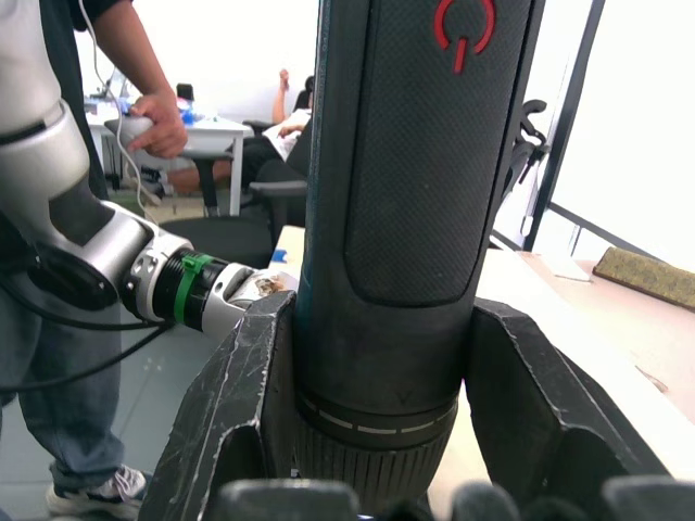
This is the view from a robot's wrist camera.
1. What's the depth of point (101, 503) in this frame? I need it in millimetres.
It's roughly 931 millimetres from the lens.
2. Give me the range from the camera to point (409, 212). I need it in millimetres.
Somewhere near 69 millimetres.
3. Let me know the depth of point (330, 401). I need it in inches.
Around 3.3 inches.
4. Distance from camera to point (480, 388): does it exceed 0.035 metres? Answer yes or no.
Yes
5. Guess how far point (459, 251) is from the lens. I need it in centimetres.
The camera is 7.4 centimetres from point (459, 251).
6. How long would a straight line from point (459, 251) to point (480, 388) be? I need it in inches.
The distance is about 1.2 inches.
